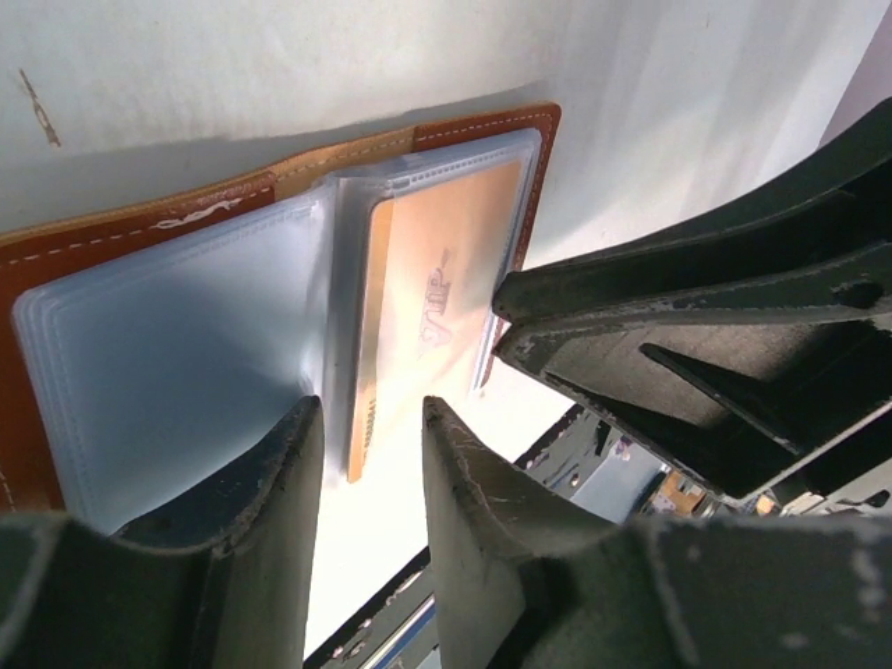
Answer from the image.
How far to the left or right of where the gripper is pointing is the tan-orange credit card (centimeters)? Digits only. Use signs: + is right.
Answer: +1.8
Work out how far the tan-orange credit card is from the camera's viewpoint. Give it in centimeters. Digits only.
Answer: 15.0
